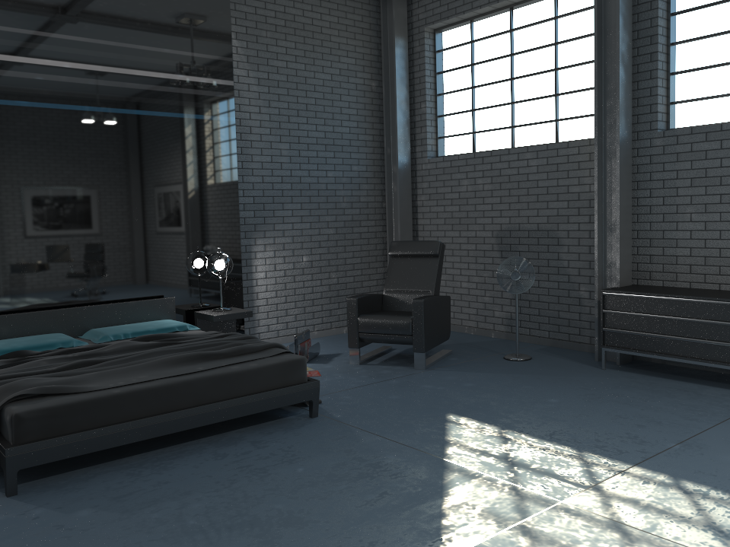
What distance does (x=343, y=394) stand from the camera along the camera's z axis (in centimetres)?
518

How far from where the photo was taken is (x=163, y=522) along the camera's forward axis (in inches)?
122

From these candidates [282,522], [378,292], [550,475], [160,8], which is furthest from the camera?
[378,292]

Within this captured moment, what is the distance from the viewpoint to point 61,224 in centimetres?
572

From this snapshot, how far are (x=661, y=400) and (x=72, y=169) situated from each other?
16.4 feet

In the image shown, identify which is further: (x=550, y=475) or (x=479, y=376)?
(x=479, y=376)

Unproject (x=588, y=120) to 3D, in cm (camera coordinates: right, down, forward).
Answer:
(214, -147, 644)

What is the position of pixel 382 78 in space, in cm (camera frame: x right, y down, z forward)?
(21, -230, 794)

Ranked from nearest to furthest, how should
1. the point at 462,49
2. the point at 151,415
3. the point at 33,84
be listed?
the point at 151,415
the point at 33,84
the point at 462,49

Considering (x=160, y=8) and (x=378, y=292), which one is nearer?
(x=160, y=8)

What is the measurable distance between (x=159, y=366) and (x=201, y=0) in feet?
12.6

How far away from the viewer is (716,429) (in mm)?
4095

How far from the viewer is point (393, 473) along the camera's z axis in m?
3.57

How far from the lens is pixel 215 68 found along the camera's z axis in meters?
6.53

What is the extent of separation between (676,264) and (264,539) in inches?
170

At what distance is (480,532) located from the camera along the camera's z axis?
288 cm

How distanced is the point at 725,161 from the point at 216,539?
4698 mm

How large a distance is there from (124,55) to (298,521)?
461 cm

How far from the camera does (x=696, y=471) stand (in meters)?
3.46

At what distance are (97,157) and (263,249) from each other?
1.93 metres

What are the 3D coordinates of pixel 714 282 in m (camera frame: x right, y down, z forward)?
(2.84, 0.07, 5.45)

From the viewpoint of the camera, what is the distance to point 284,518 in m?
3.08

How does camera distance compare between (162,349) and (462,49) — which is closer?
(162,349)
